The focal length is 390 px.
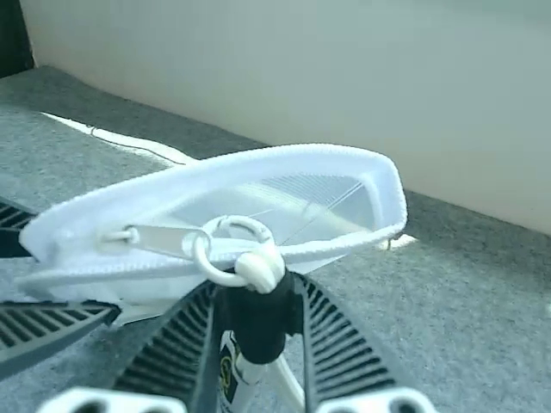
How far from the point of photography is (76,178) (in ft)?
1.43

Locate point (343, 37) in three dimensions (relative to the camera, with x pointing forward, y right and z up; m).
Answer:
(0.443, 0.067, 0.193)

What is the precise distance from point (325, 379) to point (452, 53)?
408 mm

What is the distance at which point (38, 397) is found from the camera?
0.23m

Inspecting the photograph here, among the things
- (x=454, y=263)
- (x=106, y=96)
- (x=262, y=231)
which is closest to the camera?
(x=262, y=231)

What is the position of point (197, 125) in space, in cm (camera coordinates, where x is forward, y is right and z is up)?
(58.7, -13.2, 12.4)

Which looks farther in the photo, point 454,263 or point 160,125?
point 160,125

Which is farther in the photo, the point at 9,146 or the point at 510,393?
the point at 9,146

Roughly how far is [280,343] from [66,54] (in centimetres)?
71.4

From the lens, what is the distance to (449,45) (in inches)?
15.74

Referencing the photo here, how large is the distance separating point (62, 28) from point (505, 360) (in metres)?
0.75

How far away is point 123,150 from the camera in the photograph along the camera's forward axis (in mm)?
501

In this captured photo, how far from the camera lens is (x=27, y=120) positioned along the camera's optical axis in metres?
0.54

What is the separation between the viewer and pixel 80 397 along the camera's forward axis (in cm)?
6.9

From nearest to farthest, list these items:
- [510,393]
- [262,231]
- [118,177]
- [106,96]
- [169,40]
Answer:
[262,231] < [510,393] < [118,177] < [169,40] < [106,96]

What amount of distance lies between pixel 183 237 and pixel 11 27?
759 millimetres

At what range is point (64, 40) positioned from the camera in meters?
0.65

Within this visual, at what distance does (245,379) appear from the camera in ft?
0.46

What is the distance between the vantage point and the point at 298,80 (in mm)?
494

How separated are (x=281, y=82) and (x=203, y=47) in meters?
0.12

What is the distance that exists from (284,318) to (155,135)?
1.583 ft

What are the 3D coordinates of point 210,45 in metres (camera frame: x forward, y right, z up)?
(0.526, -0.101, 0.219)

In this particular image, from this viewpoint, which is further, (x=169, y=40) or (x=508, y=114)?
(x=169, y=40)
